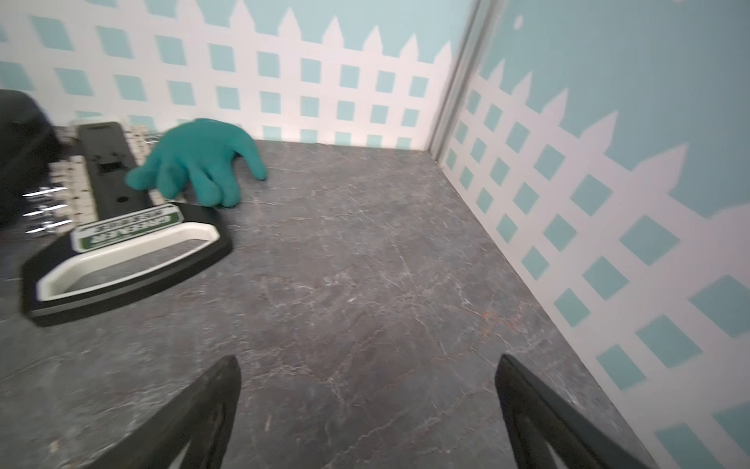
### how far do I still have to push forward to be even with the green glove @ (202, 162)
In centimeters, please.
23.7

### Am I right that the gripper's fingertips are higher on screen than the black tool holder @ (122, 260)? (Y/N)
N.

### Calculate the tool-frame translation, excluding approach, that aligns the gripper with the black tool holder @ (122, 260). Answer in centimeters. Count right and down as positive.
(-19.9, 2.8)

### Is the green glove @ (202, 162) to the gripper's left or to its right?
left

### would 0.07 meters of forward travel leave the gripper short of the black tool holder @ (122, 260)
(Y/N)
Y.

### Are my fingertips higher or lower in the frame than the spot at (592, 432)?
Higher.

